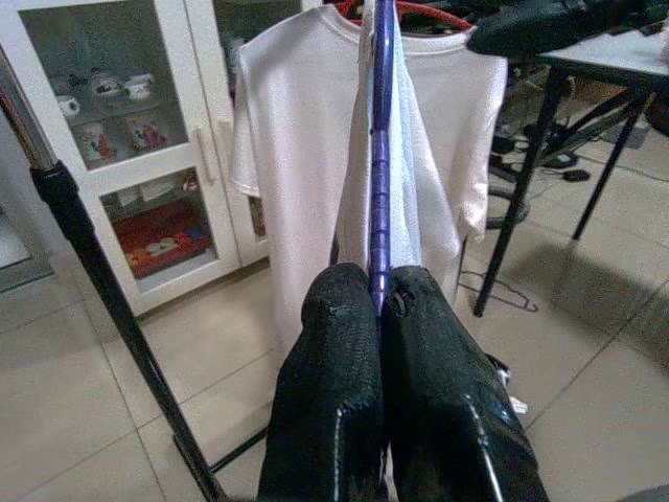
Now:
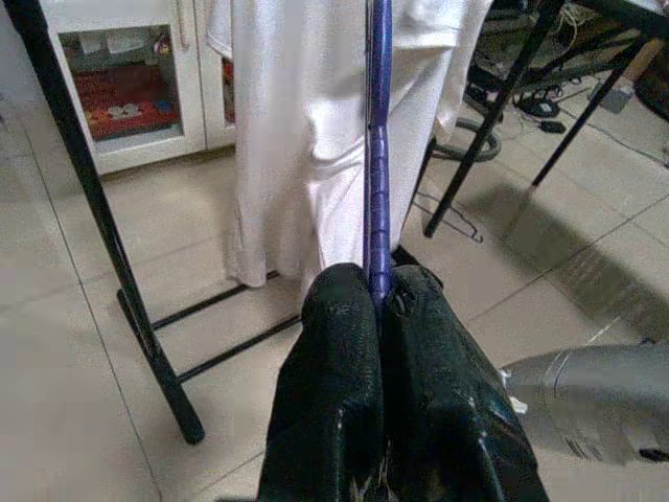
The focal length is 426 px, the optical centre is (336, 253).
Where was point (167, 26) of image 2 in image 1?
[193, 168]
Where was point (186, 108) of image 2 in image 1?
[218, 232]
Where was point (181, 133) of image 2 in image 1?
[215, 256]
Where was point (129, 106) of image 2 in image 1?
[165, 240]
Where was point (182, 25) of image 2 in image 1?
[206, 164]
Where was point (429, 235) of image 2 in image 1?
[479, 314]
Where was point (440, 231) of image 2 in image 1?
[490, 308]
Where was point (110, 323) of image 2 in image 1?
[169, 470]
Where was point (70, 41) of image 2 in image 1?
[110, 199]
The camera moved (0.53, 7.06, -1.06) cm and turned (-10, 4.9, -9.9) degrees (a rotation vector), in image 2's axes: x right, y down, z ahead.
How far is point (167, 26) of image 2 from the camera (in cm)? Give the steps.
In image 1: (193, 168)
Lens distortion: small
With the camera's turn undone = (193, 168) rotated by (10, -4.9, 9.9) degrees = (167, 54)
Parallax in y = 54 - 26 = 28 px
Pixels from centre = 54 - 253 = -199 px
Depth = (focal length * move down - pixels from centre * move ahead) / parallax = (426 * 7.06 - (-199) * (-1.06)) / 28 = (3007.56 - 210.94) / 28 = 2796.62 / 28 = 99.9 cm
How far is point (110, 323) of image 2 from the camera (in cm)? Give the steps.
In image 1: (169, 470)
Lens distortion: small
With the camera's turn undone = (169, 470) rotated by (10, -4.9, 9.9) degrees = (110, 357)
Parallax in y = 357 - 323 = 34 px
Pixels from centre = 357 - 253 = 104 px
Depth = (focal length * move down - pixels from centre * move ahead) / parallax = (426 * 7.06 - 104 * (-1.06)) / 34 = (3007.56 - (-110.24)) / 34 = 3117.8 / 34 = 91.7 cm
